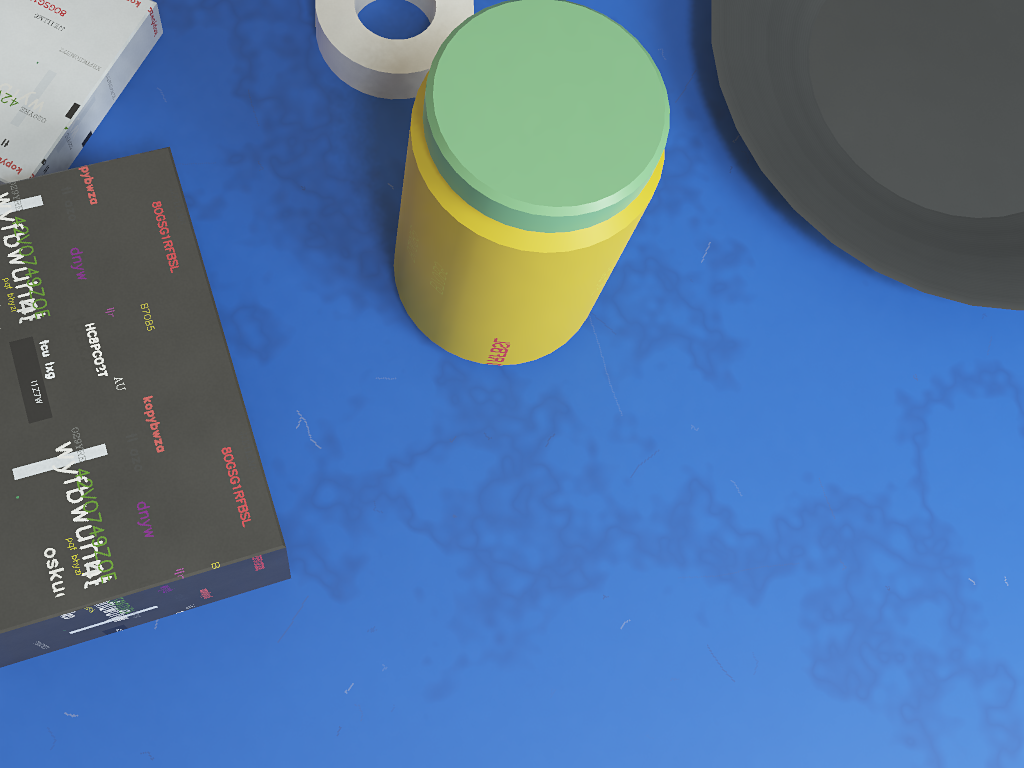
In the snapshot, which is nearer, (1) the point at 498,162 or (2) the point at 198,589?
(1) the point at 498,162

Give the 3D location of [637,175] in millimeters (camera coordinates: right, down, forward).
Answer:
(36, -59, 362)

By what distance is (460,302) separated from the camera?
1.385 feet

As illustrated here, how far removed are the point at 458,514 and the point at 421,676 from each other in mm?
58

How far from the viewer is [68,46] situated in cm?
46.9

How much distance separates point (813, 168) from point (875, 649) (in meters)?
0.19

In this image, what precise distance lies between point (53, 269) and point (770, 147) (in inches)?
10.65

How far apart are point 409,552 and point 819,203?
208 millimetres

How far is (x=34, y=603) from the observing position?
0.37 m

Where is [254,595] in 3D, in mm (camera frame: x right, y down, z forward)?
(-89, 73, 438)

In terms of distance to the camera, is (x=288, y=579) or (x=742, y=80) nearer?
(x=288, y=579)

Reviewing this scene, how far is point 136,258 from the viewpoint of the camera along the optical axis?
407mm

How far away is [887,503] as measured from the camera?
48.0 centimetres

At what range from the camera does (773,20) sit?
0.53 m

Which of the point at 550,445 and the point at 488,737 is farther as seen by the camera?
the point at 550,445

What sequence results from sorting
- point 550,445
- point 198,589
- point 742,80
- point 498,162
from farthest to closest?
point 742,80 → point 550,445 → point 198,589 → point 498,162

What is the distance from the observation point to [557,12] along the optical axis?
14.78 inches

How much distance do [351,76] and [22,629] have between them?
242 mm

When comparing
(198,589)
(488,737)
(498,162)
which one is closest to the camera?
(498,162)

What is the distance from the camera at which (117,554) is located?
1.240 ft

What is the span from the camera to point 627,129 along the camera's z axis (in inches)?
14.42

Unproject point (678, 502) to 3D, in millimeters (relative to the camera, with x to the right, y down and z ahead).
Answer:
(61, 44, 469)

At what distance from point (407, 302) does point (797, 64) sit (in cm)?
19.9
